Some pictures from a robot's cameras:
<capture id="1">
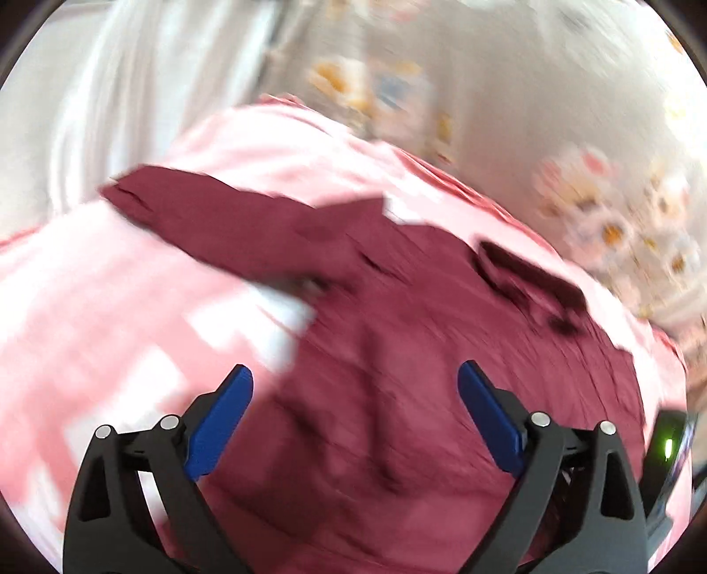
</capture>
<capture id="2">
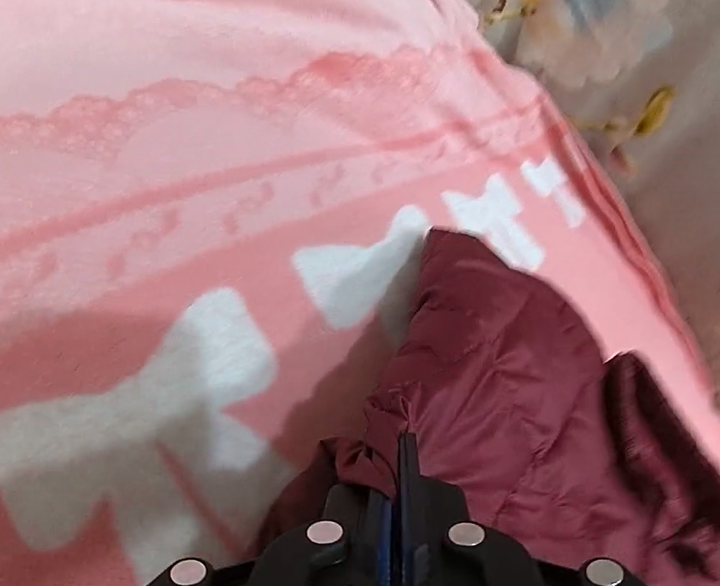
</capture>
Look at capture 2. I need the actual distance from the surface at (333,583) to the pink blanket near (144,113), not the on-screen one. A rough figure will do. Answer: Approximately 9 inches.
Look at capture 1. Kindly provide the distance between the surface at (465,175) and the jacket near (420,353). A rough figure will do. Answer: Approximately 17 inches.
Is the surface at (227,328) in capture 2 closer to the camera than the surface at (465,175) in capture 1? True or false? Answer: True.
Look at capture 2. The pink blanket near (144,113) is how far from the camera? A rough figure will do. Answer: Approximately 8 inches.
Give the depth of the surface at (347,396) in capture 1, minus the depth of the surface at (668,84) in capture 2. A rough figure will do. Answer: -7 inches.
